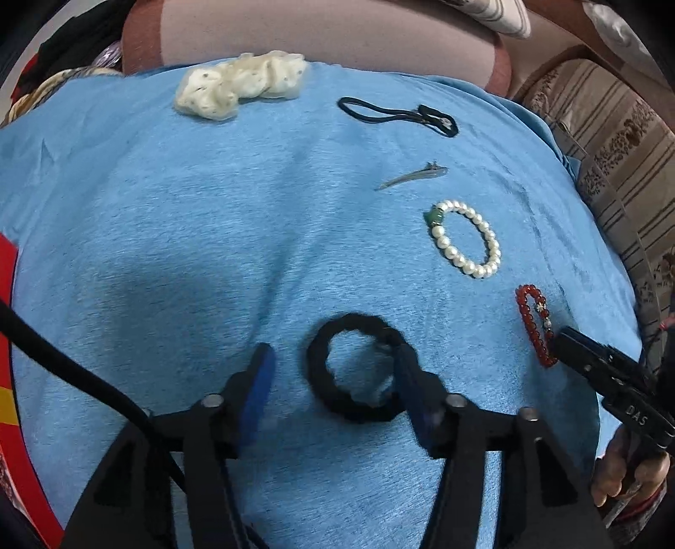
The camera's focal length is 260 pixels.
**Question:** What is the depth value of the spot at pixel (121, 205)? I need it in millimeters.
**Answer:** 121 millimeters

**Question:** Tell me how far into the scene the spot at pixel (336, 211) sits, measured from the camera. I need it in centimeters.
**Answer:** 15.6 centimeters

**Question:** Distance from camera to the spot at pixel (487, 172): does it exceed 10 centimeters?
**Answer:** Yes

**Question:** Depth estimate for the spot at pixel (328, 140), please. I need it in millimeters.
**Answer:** 183 millimeters

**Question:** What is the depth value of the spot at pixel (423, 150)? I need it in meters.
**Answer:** 0.211 meters

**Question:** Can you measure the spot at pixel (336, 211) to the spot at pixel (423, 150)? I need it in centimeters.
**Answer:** 12.7 centimeters

